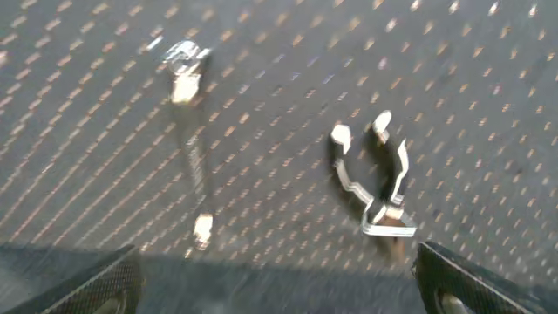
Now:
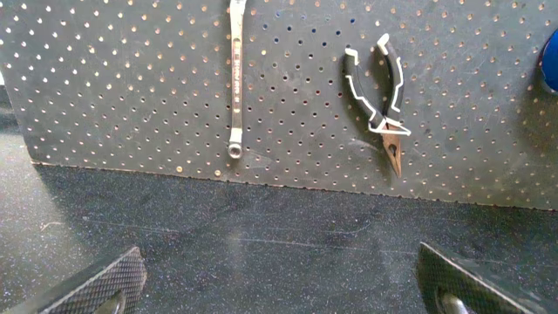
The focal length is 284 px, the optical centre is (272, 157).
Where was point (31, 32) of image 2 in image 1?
out of view
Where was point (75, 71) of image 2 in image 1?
[0, 155]
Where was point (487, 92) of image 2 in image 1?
[514, 173]
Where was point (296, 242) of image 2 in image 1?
out of view
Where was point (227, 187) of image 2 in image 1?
[201, 268]
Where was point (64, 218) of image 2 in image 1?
out of view
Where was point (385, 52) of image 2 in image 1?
[384, 140]
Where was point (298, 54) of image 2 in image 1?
[271, 136]
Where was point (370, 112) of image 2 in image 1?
[365, 201]
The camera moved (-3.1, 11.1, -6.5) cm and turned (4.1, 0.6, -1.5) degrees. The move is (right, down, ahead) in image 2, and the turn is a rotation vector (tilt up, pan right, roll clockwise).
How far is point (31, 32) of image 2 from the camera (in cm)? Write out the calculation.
In image 1: out of view, so can't triangulate
Estimated depth ~ 31.2 cm
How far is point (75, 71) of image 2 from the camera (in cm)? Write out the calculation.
In image 1: (0, 155)
Lens distortion: small
Without the rotation = (0, 155) rotated by (-4.1, -0.6, 1.5) degrees = (-6, 168)
Parallax in y = 168 - 71 = 97 px
Pixels from centre = 168 - 157 = 11 px
Depth = (focal length * move down - pixels from centre * move ahead) / parallax = (284 * 11.1 - 11 * (-6.5)) / 97 = (3152.4 - (-71.5)) / 97 = 3223.9 / 97 = 33.2 cm
